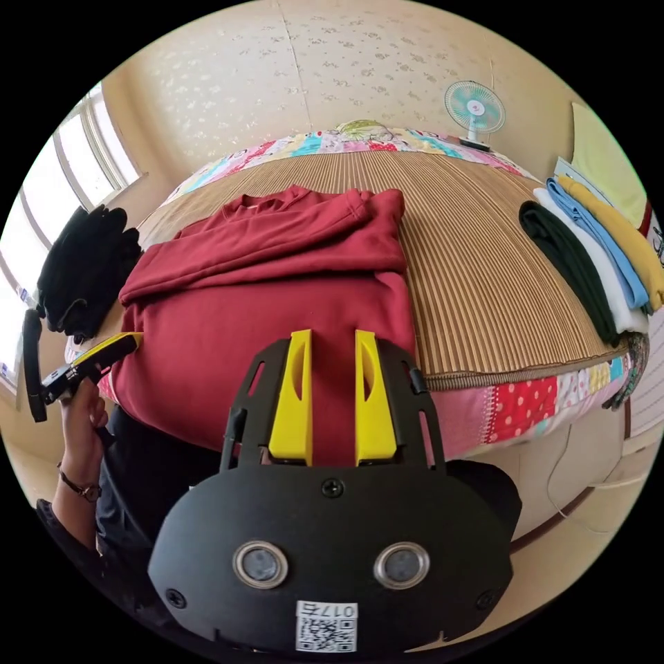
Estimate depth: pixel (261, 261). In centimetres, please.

21.7 centimetres

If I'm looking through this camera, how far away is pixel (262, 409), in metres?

0.073 metres

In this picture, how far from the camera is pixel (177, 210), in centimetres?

56.8 centimetres

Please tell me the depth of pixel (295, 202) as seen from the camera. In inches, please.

12.4 inches

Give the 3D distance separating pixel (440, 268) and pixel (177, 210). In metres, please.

1.001 metres

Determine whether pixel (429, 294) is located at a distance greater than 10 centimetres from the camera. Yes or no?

yes

